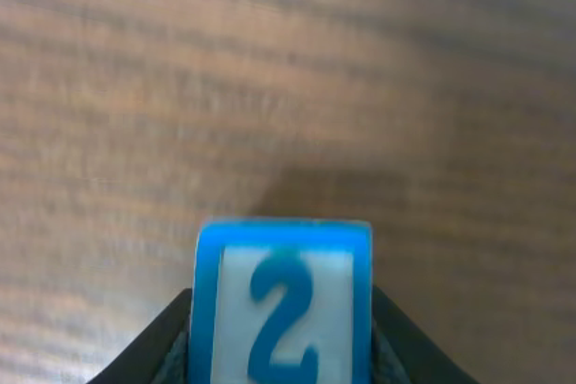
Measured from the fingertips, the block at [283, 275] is 2.6cm away.
